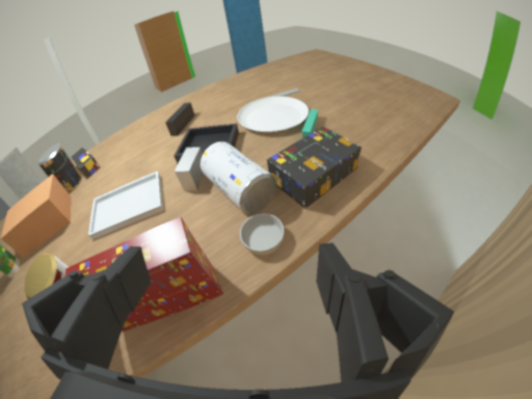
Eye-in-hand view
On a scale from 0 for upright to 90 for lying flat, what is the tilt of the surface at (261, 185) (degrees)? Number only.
1
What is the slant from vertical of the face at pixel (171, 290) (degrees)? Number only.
0
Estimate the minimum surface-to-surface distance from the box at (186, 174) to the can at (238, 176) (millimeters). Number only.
12
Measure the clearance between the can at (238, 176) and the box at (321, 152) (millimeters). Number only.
13
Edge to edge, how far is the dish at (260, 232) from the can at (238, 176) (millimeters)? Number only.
10
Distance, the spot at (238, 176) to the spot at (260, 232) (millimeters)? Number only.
83
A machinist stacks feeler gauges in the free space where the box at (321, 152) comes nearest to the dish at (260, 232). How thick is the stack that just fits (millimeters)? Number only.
48
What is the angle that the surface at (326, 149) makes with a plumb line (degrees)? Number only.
90
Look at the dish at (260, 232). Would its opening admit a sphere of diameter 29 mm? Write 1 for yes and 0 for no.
1
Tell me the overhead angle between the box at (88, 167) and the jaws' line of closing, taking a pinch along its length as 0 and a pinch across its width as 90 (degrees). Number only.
37
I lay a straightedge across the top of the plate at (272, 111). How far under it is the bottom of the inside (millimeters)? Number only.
14
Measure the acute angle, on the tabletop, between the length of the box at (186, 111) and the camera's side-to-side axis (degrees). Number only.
76
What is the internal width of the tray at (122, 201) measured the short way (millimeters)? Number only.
89
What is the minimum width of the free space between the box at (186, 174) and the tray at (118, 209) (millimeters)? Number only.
43
